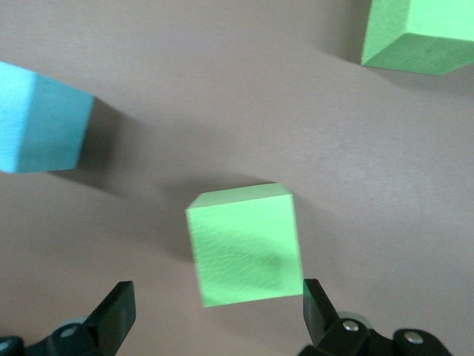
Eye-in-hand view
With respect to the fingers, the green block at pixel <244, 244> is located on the right.
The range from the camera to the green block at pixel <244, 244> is 16.3 centimeters.
